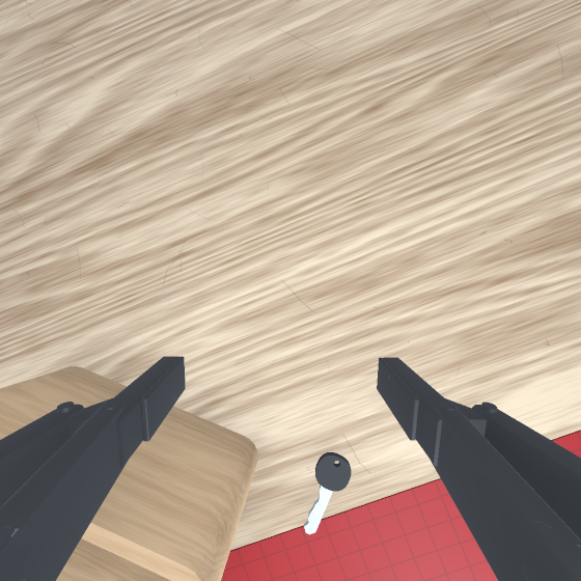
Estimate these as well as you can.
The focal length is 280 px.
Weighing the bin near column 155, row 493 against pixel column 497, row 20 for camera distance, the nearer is the bin near column 155, row 493.
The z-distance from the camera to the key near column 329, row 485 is 6.9 inches.
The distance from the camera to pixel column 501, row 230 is 6.9 inches.
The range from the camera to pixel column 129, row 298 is 7.5 inches.
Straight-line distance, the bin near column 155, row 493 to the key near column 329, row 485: 4.2 inches.
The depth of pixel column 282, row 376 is 7.2 inches.
